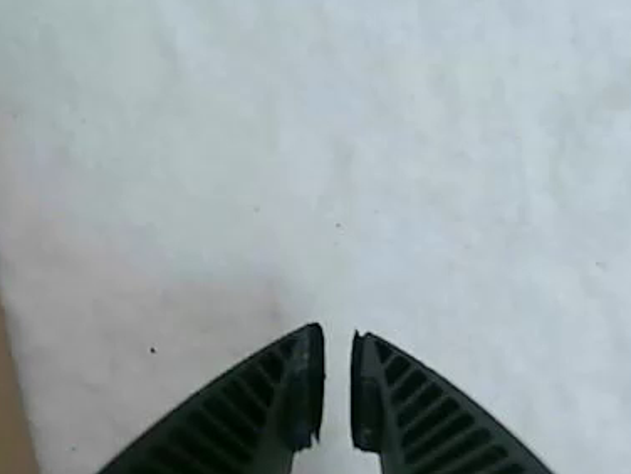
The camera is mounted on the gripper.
Q1. Quick one: depth of point 249,473, in meters? A rough figure will do. Just the number.
A1. 0.10

Q2. Work out how far point 249,473 is from point 17,158. Answer in meters. A rough figure will do. Just the number.
A2. 0.10

Q3. the depth at point 215,424, in meters? A rough figure will do. Just the number.
A3. 0.10

Q4. Depth estimate for point 529,150, please. Answer in meters. A rough figure will do. Just the number.
A4. 0.16

Q5. What is the distance between the camera and point 581,464, in meters? A rough figure will do. Just the number.
A5. 0.15

